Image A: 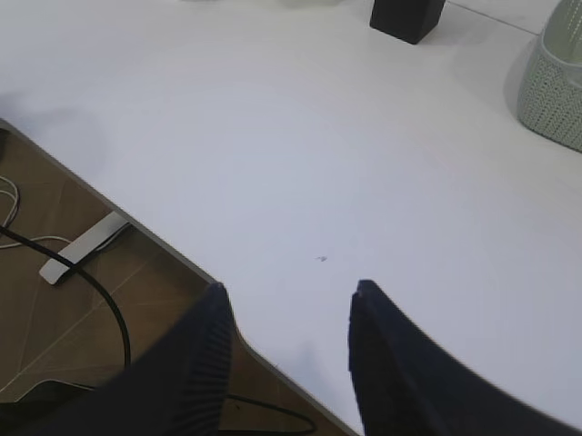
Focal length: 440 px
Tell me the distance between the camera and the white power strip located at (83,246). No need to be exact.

Approx. 49 in

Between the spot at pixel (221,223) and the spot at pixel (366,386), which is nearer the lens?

The spot at pixel (366,386)

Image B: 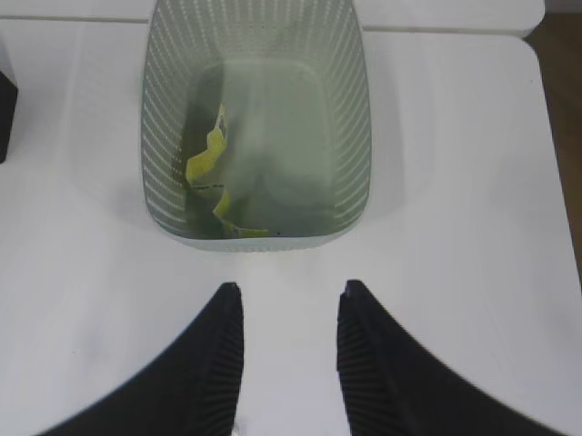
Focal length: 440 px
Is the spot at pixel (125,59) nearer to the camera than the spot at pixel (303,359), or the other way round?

The spot at pixel (303,359)

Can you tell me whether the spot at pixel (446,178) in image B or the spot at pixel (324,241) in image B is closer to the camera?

The spot at pixel (324,241) in image B

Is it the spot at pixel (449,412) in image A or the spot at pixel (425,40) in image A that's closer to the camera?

The spot at pixel (449,412) in image A

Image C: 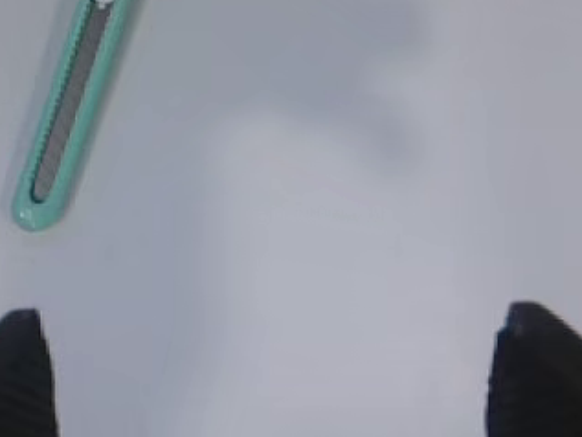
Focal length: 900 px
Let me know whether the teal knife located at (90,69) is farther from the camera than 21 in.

No

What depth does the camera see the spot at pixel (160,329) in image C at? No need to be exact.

Approx. 12 in

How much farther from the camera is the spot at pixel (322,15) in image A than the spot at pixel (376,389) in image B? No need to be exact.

22 in

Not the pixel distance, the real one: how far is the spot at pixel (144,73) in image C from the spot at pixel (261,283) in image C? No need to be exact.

Approx. 3 in

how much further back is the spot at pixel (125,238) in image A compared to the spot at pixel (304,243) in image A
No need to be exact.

Approx. 36 in

